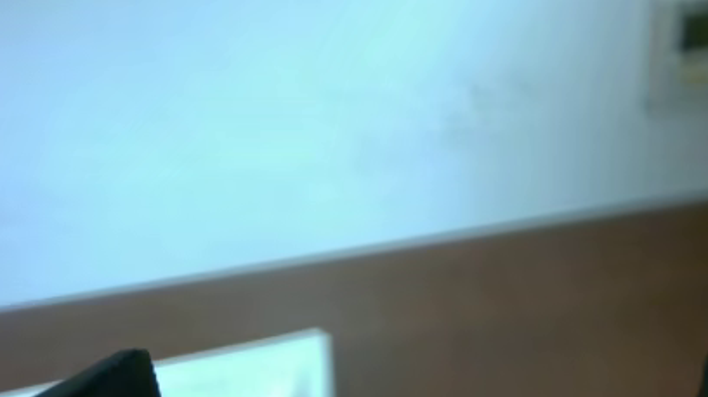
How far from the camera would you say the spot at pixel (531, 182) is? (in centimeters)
around 65.1 centimeters
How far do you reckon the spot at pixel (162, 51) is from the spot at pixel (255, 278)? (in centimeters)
around 28.5 centimeters
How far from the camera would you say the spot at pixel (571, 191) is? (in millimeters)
around 657 millimeters
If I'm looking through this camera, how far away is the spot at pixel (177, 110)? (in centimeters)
around 60.9 centimeters
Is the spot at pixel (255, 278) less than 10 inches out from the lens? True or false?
false
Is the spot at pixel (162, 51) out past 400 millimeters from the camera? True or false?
true
